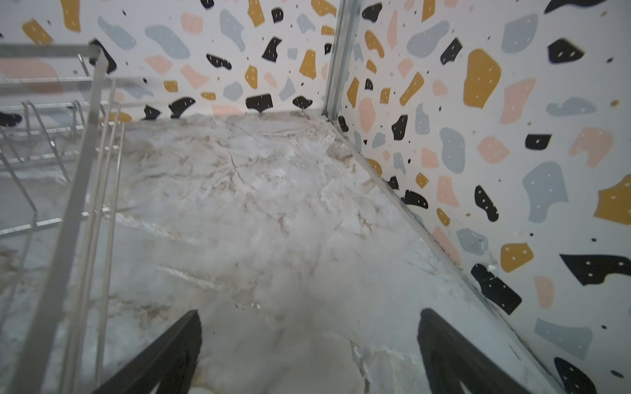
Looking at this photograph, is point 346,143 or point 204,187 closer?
point 204,187

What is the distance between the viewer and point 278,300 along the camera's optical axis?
0.210m

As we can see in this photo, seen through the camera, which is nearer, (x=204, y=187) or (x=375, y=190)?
(x=204, y=187)

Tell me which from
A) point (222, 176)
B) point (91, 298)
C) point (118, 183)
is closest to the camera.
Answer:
point (91, 298)

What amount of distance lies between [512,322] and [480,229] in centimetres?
11.0

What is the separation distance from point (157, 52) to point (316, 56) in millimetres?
289

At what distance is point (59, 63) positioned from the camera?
32.7cm

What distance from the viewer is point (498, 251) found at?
271 millimetres

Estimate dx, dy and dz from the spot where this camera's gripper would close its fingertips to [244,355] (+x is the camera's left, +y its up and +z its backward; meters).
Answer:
(0.054, -0.069, -0.082)

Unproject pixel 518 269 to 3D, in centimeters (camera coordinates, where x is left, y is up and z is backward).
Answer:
(-24.0, -7.9, -25.5)

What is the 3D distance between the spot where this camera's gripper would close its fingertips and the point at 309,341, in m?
0.116

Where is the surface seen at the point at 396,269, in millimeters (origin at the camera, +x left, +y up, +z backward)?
(-97, -78, -250)

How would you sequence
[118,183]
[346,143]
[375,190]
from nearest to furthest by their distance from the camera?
1. [118,183]
2. [375,190]
3. [346,143]

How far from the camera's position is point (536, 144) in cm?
22.2

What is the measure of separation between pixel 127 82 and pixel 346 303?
468 mm

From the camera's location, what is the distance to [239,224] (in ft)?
0.857

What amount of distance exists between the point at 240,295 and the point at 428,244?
0.230 meters

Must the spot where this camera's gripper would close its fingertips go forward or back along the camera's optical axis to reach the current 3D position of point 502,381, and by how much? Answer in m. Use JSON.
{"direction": "back", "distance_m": 0.036}

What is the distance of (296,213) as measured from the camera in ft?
0.938

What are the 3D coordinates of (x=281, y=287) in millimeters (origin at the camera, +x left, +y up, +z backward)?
(29, -85, -218)

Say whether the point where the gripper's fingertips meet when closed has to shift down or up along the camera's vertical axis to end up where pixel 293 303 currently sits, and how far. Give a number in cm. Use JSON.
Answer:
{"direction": "down", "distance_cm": 4.5}

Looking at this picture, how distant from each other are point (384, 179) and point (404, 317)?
27.0 cm

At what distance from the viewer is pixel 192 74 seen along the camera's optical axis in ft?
1.311

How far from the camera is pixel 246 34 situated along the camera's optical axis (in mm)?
394

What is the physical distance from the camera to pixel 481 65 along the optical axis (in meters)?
0.258

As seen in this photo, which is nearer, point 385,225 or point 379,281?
point 379,281

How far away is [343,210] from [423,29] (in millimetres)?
268
